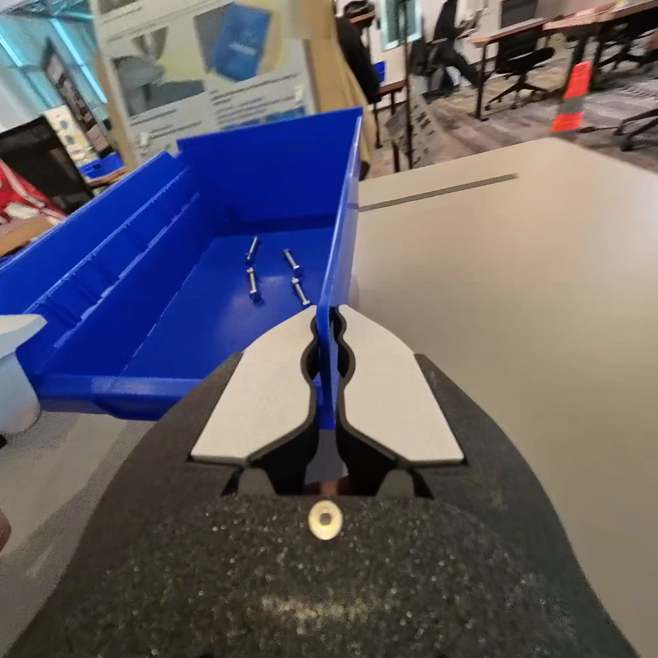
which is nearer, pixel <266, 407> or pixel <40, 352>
pixel <266, 407>
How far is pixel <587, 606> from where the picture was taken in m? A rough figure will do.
0.04 meters
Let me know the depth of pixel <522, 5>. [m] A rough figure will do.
3.09 meters
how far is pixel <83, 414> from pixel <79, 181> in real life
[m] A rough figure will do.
1.53 meters
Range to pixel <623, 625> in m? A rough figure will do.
0.13 meters
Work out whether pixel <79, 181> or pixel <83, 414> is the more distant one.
pixel <79, 181>
